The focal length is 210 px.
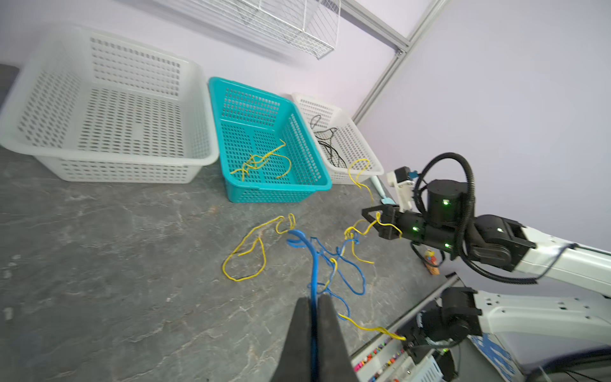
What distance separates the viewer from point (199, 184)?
1.561ft

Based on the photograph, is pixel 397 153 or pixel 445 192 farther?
pixel 397 153

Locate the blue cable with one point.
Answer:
(317, 265)

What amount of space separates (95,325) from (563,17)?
44.96 inches

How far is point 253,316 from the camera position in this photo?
37.7 cm

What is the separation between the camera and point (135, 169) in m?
0.370

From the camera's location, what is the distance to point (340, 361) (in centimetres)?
6.0

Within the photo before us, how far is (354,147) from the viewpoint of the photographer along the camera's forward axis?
2.695 ft

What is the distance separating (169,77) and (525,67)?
3.220 feet

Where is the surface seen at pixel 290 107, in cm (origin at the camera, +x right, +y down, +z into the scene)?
(-6.0, -24.4, 69.2)

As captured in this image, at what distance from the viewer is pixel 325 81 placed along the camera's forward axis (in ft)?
2.731

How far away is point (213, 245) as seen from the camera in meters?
0.414

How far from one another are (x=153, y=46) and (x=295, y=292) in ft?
2.114

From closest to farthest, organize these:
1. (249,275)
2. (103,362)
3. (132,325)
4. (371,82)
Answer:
1. (103,362)
2. (132,325)
3. (249,275)
4. (371,82)

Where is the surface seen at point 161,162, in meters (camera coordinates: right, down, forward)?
(-0.239, -0.039, 0.347)

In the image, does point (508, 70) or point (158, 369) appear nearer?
point (158, 369)

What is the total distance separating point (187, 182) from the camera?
449 mm

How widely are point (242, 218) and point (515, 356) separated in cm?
88.7
